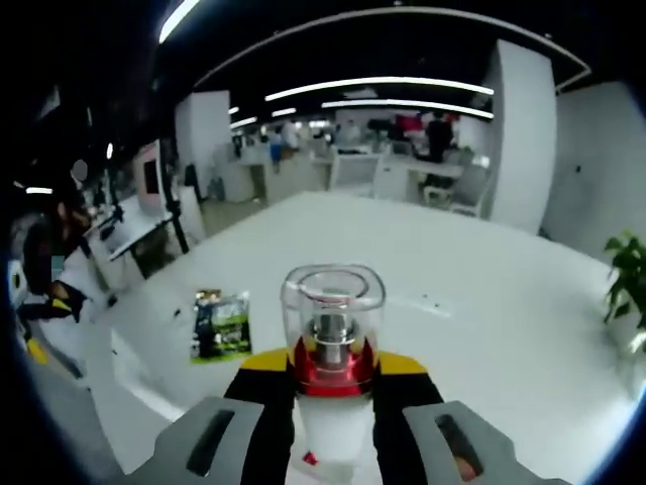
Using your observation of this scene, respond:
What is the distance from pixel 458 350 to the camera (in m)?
0.28

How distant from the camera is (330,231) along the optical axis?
65.9cm

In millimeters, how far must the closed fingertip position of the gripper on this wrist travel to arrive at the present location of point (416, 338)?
233

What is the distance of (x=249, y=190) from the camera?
340.6 centimetres

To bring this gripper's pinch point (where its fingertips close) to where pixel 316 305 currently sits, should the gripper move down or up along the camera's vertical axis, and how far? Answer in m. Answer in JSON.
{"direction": "up", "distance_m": 0.036}

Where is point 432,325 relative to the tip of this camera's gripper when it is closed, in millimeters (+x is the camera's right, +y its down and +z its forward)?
(157, 72, 201)

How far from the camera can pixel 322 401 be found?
0.09m

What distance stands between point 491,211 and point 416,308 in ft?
7.98

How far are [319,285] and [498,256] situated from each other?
0.65 meters

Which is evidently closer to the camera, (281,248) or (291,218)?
(281,248)

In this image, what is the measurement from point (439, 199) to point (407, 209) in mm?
1245

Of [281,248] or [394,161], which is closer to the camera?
[281,248]

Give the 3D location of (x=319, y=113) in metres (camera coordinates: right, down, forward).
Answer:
(-0.350, -3.075, 4.030)

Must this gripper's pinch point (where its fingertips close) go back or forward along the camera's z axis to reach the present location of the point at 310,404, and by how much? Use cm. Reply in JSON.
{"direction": "back", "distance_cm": 4.2}

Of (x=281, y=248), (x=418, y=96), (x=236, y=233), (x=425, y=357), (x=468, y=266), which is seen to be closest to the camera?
(x=425, y=357)

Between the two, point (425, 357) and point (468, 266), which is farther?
point (468, 266)

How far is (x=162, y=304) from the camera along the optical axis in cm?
37.3

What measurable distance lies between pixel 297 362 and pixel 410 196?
2502mm

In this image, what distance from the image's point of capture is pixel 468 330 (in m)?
0.30

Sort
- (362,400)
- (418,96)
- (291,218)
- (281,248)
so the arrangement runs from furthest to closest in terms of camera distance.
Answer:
1. (418,96)
2. (291,218)
3. (281,248)
4. (362,400)

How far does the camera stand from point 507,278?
16.33 inches

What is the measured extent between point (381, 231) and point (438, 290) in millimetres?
290

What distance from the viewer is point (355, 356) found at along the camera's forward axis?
8.0 cm

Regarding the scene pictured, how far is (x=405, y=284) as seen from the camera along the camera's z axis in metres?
0.43

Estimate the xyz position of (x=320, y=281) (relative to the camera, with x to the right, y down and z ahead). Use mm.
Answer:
(-6, 11, 84)

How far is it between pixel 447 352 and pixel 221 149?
4.08 m

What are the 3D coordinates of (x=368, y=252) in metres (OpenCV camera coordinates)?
(0.087, -0.001, 0.548)
